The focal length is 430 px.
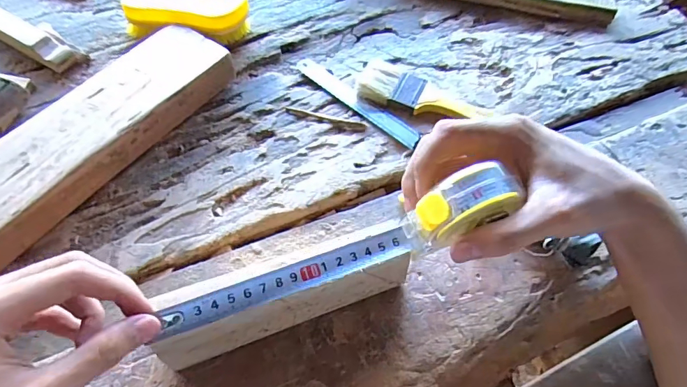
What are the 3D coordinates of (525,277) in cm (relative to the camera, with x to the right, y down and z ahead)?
(14.2, 6.6, 33.6)

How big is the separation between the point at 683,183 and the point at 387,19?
0.338m

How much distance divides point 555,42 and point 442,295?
33.6cm

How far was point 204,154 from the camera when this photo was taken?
393 mm

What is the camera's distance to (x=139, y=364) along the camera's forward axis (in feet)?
0.972

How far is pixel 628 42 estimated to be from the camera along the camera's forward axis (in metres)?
0.485

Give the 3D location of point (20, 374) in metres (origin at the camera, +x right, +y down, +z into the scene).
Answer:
(-0.153, 0.086, 0.204)

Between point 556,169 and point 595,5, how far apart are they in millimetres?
350

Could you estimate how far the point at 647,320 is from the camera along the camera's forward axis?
0.278 metres

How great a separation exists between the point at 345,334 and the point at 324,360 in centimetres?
2.3

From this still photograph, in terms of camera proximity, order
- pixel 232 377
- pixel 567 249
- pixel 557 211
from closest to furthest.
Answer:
pixel 557 211 → pixel 232 377 → pixel 567 249

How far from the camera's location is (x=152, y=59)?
39.5cm

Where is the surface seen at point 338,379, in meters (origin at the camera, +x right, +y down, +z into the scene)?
(-0.004, 0.127, 0.294)

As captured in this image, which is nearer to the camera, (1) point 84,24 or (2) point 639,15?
(1) point 84,24

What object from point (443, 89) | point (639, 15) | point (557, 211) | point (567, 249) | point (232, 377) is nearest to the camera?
point (557, 211)

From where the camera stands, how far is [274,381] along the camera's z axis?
294 millimetres

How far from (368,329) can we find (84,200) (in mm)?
253

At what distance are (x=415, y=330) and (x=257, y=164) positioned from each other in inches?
7.65

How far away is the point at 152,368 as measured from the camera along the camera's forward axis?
0.969 feet

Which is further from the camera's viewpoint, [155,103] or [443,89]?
[443,89]

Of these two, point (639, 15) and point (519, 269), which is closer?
point (519, 269)

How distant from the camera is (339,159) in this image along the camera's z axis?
1.284 feet

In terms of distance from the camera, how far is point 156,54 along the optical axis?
399 mm
